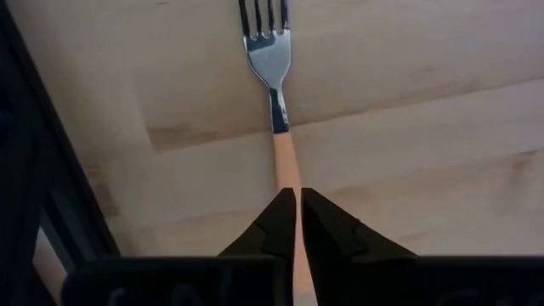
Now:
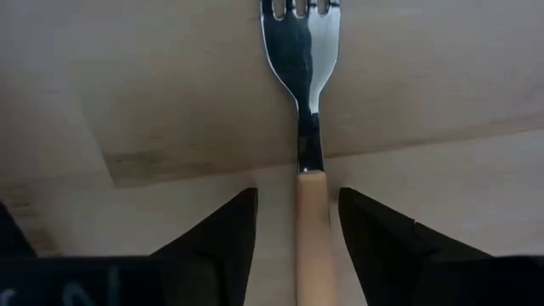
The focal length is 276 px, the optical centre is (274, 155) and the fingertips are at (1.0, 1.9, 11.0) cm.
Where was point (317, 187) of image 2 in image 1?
[286, 141]
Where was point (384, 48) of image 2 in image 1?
[320, 53]
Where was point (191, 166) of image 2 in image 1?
[204, 134]
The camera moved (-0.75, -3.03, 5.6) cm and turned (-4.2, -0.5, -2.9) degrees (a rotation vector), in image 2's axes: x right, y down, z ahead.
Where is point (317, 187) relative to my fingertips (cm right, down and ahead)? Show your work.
In image 1: (286, 141)
Lens distortion: small
Corrected for the turn = (286, 141) rotated by (4.2, 0.5, 2.9) degrees = (290, 121)
Parallax in y = 121 - 187 = -66 px
Pixels from centre = 121 - 155 = -34 px
Depth = (focal length * move down - pixels from centre * move ahead) / parallax = (276 * (-3.03) - (-34) * 5.6) / (-66) = (-836.28 - (-190.4)) / (-66) = -645.88 / (-66) = 9.8 cm
Right of the camera = (x - centre x) * depth / focal length = (317 - 274) * 9.8 / 276 = 1.5 cm
Down from the camera = (y - centre y) * depth / focal length = (187 - 155) * 9.8 / 276 = 1.1 cm
Offset = (right, down, depth) - fingertips = (1.5, 1.1, 9.8) - (1.0, 1.9, 11.0) = (0.5, -0.8, -1.2) cm
Between the fingers? maybe
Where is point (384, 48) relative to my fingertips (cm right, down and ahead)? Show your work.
In image 1: (320, 53)
Lens distortion: small
Corrected for the turn = (320, 53) rotated by (4.2, 0.5, 2.9) degrees = (330, 32)
Parallax in x = 330 - 384 = -54 px
Pixels from centre = 330 - 274 = 56 px
Depth = (focal length * move right - pixels from centre * move ahead) / parallax = (276 * (-0.75) - 56 * 5.6) / (-54) = (-207 - 313.6) / (-54) = -520.6 / (-54) = 9.6 cm
Right of the camera = (x - centre x) * depth / focal length = (384 - 274) * 9.6 / 276 = 3.8 cm
Down from the camera = (y - centre y) * depth / focal length = (48 - 155) * 9.6 / 276 = -3.7 cm
Offset = (right, down, depth) - fingertips = (3.8, -3.7, 9.6) - (1.0, 1.9, 11.0) = (2.8, -5.6, -1.4) cm
Between the fingers? no
